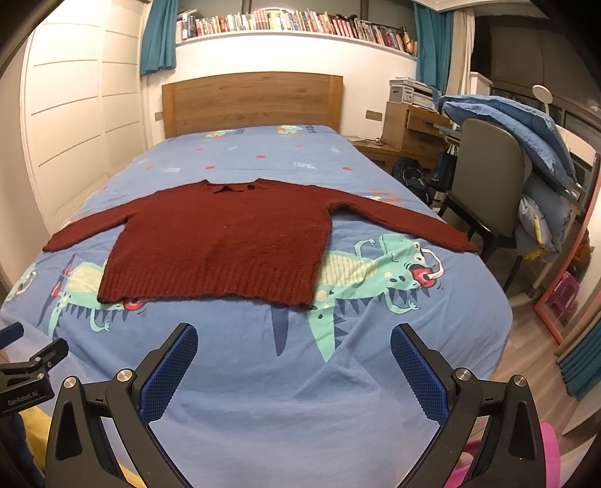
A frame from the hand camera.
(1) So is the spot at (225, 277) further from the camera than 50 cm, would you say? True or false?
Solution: False
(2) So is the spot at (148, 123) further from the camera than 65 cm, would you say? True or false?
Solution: True
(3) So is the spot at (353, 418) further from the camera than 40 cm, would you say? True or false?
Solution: False
